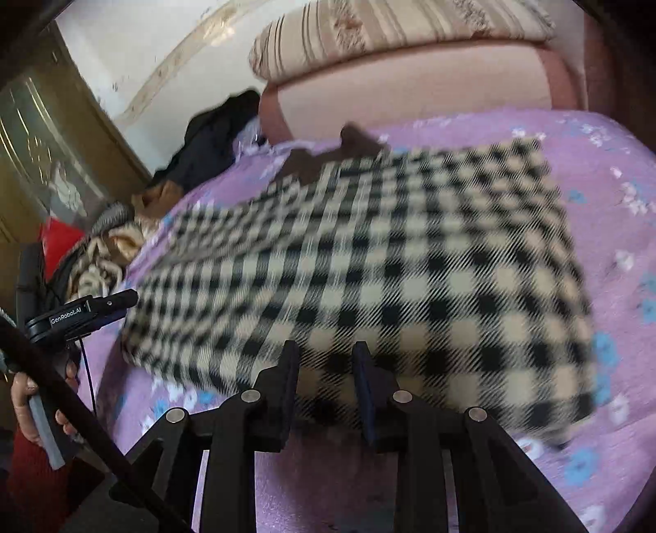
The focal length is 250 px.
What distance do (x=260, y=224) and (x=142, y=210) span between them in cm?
57.4

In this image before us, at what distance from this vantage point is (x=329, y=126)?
501mm

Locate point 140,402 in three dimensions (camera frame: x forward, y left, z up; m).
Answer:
(0.207, 0.208, -0.137)

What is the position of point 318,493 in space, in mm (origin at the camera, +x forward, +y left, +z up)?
(107, 3, -121)

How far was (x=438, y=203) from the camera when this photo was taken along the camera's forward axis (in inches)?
7.31

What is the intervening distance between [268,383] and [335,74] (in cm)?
59.0

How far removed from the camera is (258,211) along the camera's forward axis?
32.4 centimetres

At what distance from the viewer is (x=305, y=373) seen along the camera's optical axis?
0.468 feet

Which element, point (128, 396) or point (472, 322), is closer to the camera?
point (472, 322)

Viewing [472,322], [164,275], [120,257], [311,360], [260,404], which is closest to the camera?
[260,404]

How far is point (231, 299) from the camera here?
0.20m

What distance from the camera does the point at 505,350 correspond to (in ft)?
0.32

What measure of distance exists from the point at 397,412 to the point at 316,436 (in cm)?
8.5

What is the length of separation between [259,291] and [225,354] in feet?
0.18

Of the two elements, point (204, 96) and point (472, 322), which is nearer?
point (472, 322)

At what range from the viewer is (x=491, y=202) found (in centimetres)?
16.3

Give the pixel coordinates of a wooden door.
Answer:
(53,156)

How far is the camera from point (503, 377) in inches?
3.65
